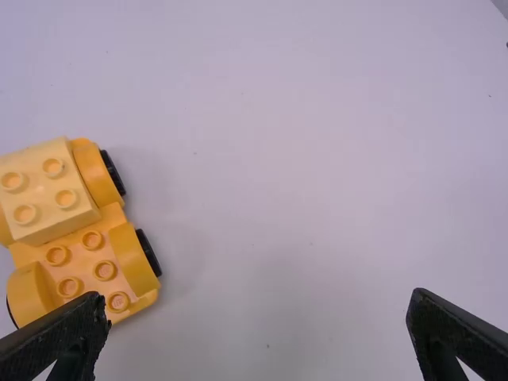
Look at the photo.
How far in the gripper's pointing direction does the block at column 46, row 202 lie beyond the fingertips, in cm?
Approx. 4.7 centimeters
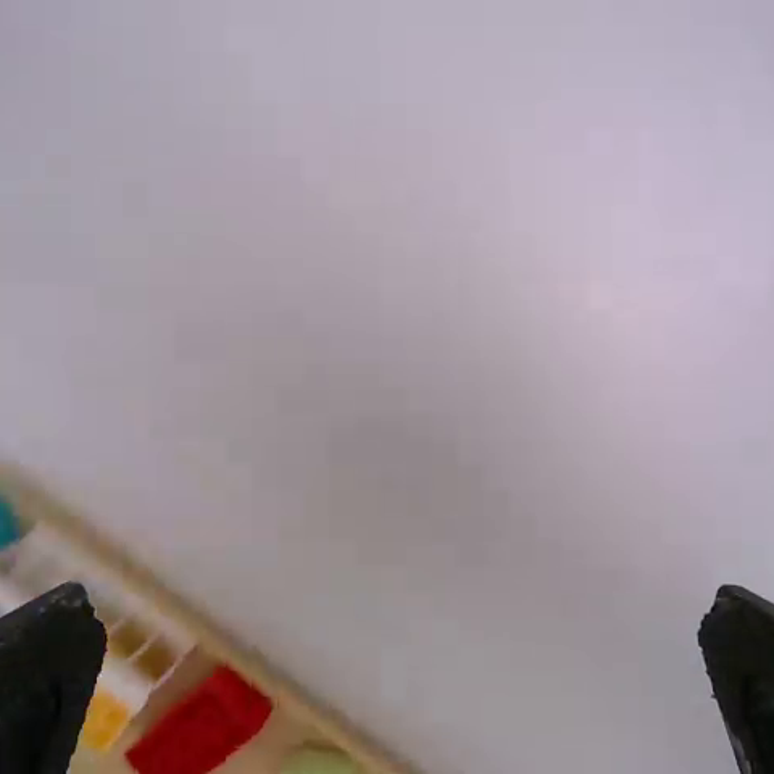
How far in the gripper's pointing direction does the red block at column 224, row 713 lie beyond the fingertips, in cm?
Approx. 11.2 centimeters
